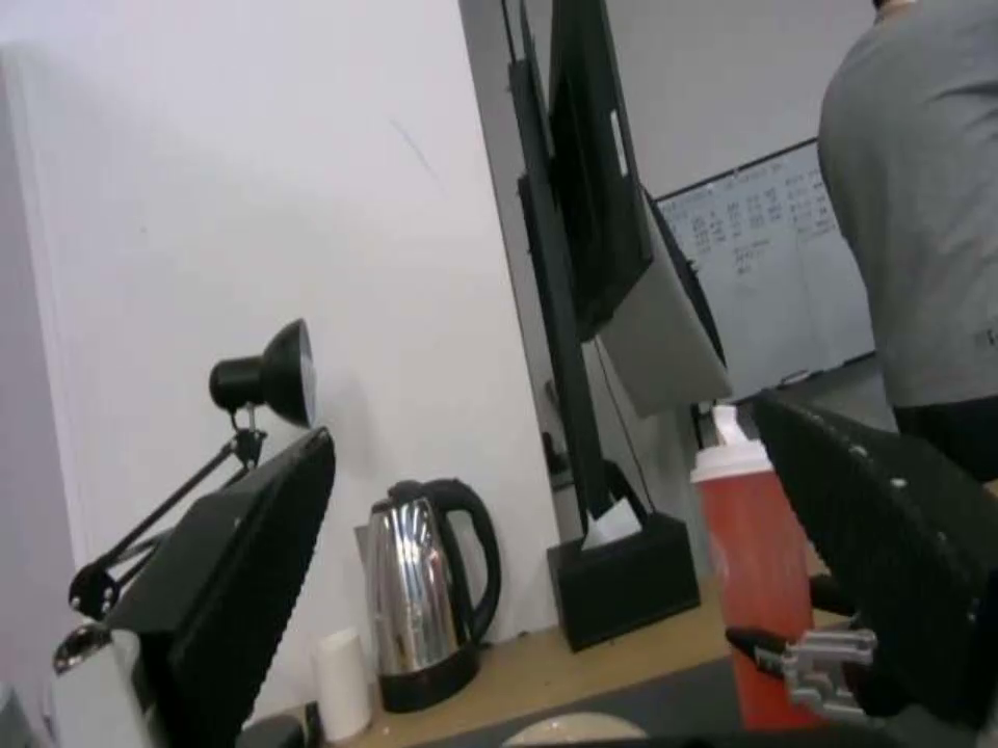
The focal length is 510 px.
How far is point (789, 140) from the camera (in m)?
2.853
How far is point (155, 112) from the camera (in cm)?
91.8
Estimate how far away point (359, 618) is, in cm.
86.8
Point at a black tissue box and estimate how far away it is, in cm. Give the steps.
Location: (632, 583)
Endpoints: (556, 602), (691, 557)
Apparent size = sqrt((691 - 556)**2 + (602 - 557)**2) = 142 px
Actual size ~ 20.6 cm
Depth = focal length * actual size / apparent size = 510 * 20.6 / 142 = 74.0 cm
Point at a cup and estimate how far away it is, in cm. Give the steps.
Location: (338, 661)
Endpoints: (317, 689), (367, 681)
Apparent size = sqrt((367 - 317)**2 + (689 - 681)**2) = 51 px
Actual size ~ 6.6 cm
Depth = focal length * actual size / apparent size = 510 * 6.6 / 51 = 66.0 cm
